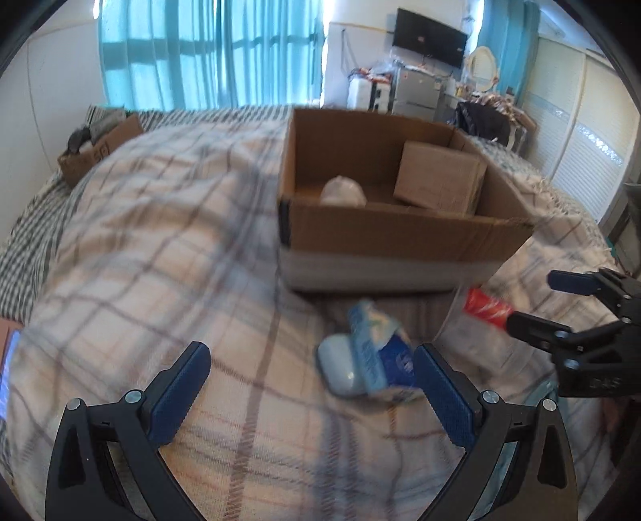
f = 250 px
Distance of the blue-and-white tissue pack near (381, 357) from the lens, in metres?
approx. 0.148 metres
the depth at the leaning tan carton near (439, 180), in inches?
approx. 9.2 inches
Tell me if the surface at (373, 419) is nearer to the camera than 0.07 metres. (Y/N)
N
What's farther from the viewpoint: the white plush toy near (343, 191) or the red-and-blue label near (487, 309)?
the white plush toy
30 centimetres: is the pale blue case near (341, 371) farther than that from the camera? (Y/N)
N
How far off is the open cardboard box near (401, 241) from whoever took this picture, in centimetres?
approx. 15.3 centimetres
